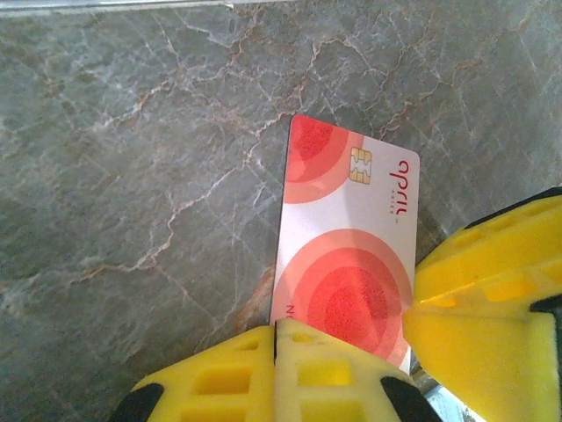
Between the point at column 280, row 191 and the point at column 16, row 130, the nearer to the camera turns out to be the point at column 16, row 130.
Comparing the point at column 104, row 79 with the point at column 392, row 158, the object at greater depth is the point at column 392, row 158.
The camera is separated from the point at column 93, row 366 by 73 millimetres.
